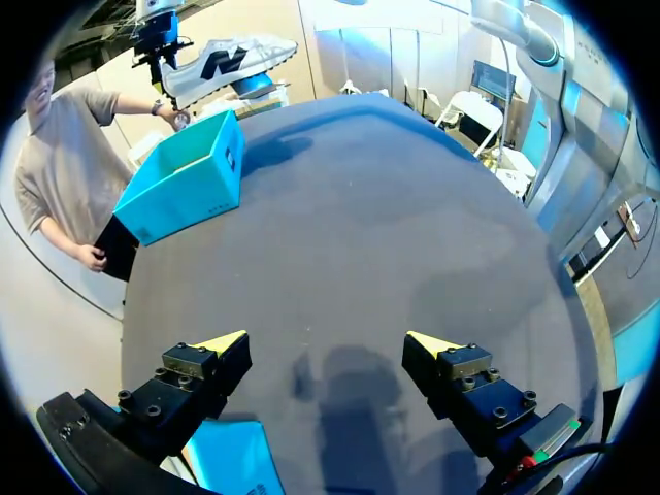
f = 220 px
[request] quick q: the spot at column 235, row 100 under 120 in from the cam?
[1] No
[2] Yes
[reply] 2
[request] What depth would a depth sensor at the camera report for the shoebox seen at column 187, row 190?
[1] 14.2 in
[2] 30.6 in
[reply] 1
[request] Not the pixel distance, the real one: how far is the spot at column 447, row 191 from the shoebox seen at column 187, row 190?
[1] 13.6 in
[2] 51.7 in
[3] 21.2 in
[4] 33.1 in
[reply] 3
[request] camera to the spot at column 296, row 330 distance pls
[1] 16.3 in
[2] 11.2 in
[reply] 2
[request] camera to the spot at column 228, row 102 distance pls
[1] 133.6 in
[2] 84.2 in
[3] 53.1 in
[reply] 3
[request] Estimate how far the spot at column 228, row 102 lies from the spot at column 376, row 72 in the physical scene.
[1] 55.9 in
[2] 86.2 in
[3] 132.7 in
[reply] 1
